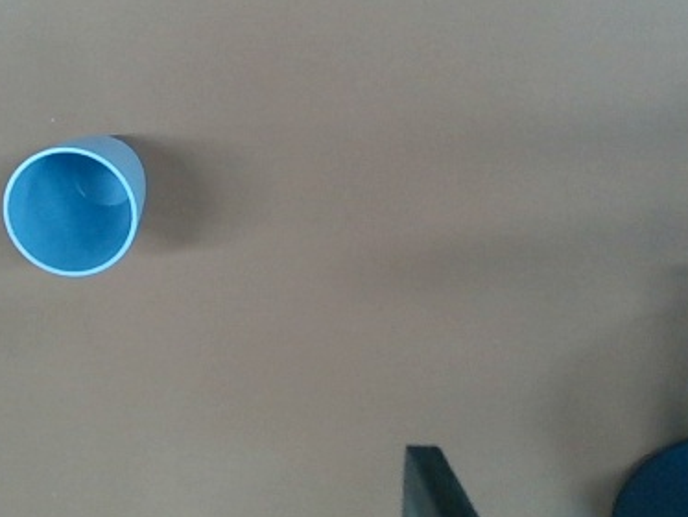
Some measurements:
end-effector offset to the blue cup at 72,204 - Left by 4.3 in, up by 0.7 in and forward by 13.7 in.
